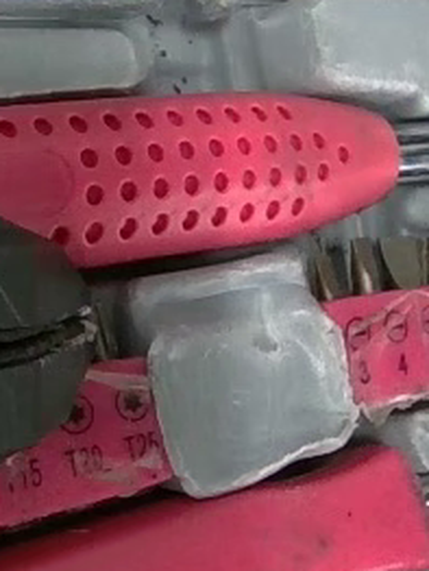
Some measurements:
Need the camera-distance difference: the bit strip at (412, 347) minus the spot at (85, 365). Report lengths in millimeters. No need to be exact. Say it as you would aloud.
Thirty-nine millimetres.

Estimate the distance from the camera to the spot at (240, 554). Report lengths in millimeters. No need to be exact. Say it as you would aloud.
One hundred six millimetres.

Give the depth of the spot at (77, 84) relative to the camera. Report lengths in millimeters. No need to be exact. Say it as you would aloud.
One hundred eight millimetres.

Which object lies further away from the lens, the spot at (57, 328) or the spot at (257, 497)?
The spot at (257, 497).

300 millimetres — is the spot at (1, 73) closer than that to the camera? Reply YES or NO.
YES.

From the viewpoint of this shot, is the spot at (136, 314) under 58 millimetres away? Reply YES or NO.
NO.

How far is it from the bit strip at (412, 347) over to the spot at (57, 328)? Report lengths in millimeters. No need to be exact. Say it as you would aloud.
Sixty-two millimetres.

